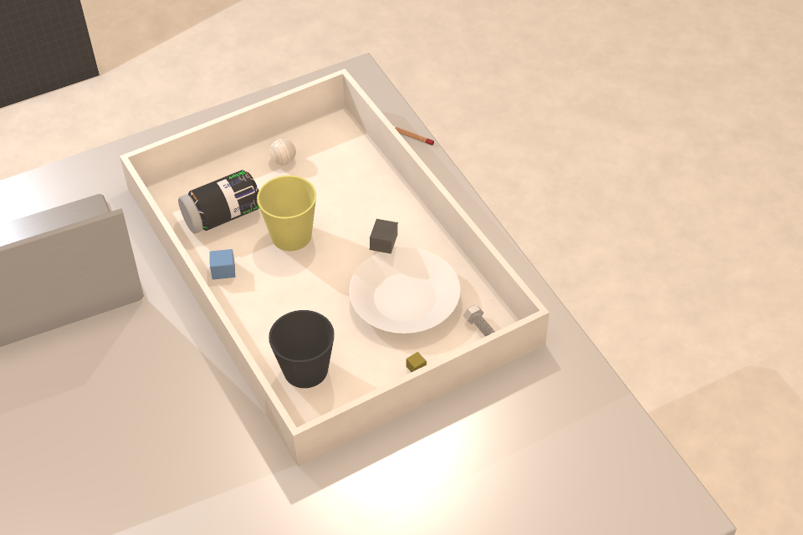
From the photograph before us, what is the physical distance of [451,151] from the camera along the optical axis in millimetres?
3071

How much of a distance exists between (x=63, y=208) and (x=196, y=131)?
241 mm

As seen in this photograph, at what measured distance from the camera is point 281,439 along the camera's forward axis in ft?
5.757

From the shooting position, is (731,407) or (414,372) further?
(731,407)

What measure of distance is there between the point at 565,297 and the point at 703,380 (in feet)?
1.131

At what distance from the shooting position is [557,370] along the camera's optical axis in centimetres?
182.3

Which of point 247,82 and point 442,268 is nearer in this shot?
point 442,268

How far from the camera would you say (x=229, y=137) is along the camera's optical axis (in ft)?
6.867

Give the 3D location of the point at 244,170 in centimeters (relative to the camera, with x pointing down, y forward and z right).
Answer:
(-15.8, 208.8, -25.4)

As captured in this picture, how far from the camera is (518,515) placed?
5.496ft

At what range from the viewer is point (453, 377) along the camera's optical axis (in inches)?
70.13

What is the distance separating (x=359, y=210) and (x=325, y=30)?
1.451 meters

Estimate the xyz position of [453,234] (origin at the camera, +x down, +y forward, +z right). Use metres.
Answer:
(-0.051, 1.973, 0.080)

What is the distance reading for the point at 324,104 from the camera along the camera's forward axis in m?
2.156

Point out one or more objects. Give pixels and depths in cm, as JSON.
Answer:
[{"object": "bolt", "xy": [478, 319], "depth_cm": 185.8}, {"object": "cup", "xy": [303, 344], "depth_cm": 183.3}]

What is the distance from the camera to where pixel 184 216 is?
199.5 cm

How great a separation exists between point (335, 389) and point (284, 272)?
9.12 inches
